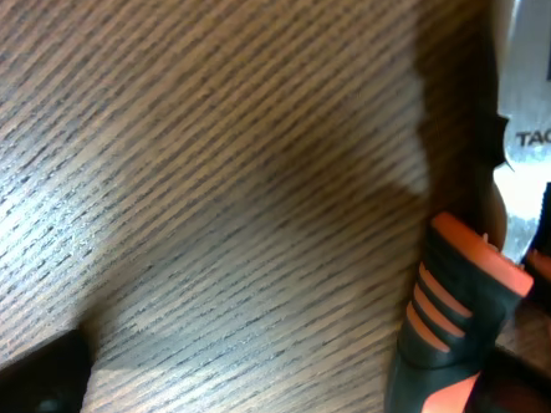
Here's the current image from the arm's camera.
<question>Relative to the camera, is the point at (324,81) farther off than the point at (399,317)?</question>
<answer>no</answer>
<question>Camera distance of the point at (518,351), in inches?</question>
<answer>3.8 inches</answer>
<question>Depth estimate for the point at (486,287), please. Give it in inches.</question>
<answer>2.8 inches</answer>
<question>Estimate how far the point at (399,317) lies from the point at (80,92) in the physical scene. Give it in inches.</question>
<answer>3.3 inches</answer>
<question>How far away from the viewer does the point at (112,54) sit, in inches?</question>
<answer>2.8 inches</answer>
<question>does the point at (337,213) sit further than 7 inches away from the lens</question>
<answer>no</answer>
<question>How distant is the point at (324,81) from the point at (112,54), in inches?</question>
<answer>1.5 inches</answer>
